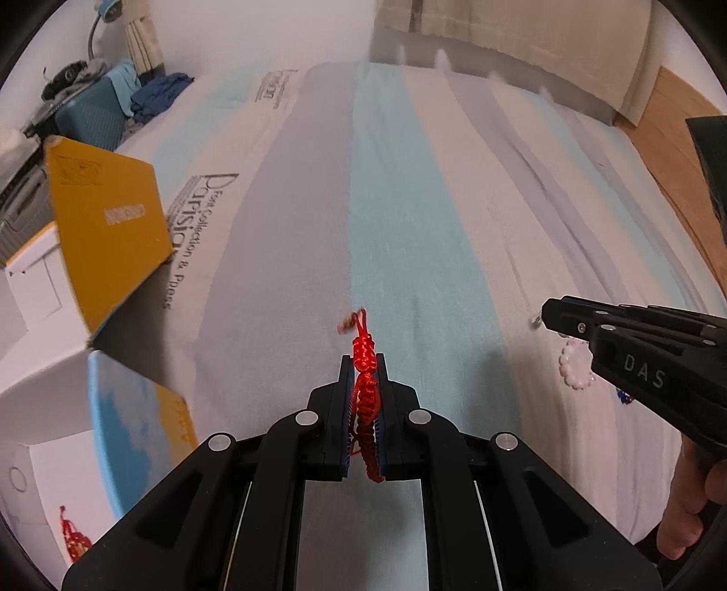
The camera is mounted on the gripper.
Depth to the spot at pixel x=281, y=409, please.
20.2 cm
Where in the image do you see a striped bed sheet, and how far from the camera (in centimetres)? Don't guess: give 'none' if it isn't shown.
x=386, y=205, 34.6 cm
